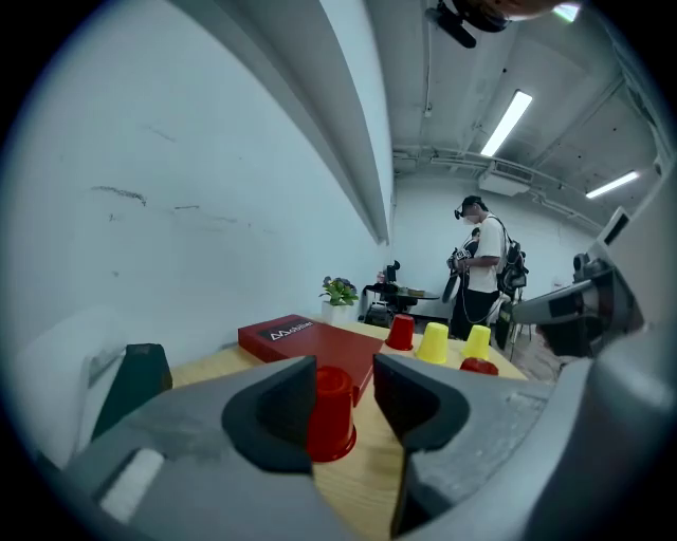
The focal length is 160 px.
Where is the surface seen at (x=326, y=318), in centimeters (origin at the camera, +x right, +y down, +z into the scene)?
(-4.9, 13.5, 47.4)

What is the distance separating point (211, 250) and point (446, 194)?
154.75 inches

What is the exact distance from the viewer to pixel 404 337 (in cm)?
35.2

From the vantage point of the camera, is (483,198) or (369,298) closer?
(369,298)

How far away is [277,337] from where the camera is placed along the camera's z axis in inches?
10.66

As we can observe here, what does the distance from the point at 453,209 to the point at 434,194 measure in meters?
0.509

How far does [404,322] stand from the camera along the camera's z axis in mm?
356

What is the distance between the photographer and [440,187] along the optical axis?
285.4 cm

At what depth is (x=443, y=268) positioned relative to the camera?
292.6cm

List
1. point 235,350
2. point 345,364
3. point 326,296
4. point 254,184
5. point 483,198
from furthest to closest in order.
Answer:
point 483,198
point 326,296
point 254,184
point 235,350
point 345,364

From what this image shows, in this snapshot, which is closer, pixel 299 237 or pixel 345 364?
pixel 345 364

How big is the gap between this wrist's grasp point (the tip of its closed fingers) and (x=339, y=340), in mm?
209

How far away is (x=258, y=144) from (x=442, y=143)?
324.0 centimetres

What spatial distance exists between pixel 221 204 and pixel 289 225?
208mm

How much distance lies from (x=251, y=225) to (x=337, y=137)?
594mm

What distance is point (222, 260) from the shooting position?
0.830ft

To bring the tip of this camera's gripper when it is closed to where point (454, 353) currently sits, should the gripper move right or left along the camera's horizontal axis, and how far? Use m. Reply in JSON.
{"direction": "right", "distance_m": 0.282}

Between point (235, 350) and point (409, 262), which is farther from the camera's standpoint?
point (409, 262)

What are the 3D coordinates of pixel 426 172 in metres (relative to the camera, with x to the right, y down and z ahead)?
(1.863, -2.257, 2.924)

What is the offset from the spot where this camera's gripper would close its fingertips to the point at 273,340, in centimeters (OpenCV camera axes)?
(-12.9, 6.4, 14.6)

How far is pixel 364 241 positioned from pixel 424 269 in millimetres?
2167

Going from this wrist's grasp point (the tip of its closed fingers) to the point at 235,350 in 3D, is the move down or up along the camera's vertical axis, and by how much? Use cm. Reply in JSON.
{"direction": "down", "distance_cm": 9.1}

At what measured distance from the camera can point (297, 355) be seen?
0.226 meters

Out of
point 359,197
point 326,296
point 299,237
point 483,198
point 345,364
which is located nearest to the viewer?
point 345,364

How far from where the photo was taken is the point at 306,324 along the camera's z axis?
36.0cm

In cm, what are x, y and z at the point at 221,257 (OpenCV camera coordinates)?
(-22.1, -3.2, 25.0)

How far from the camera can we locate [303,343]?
26.7 centimetres
